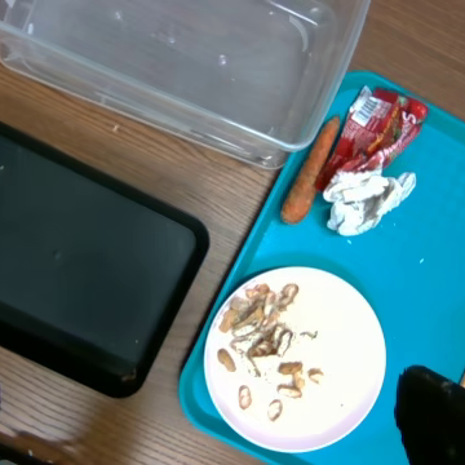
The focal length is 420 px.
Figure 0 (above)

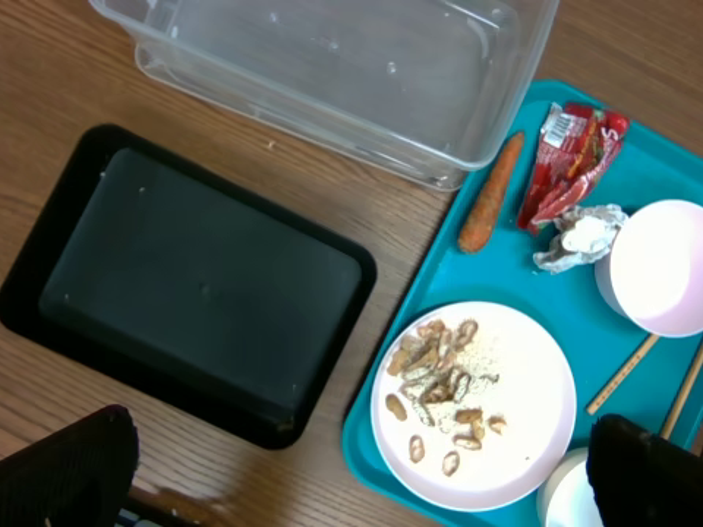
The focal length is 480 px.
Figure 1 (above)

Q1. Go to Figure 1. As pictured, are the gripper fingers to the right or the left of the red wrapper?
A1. left

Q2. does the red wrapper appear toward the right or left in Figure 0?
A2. right

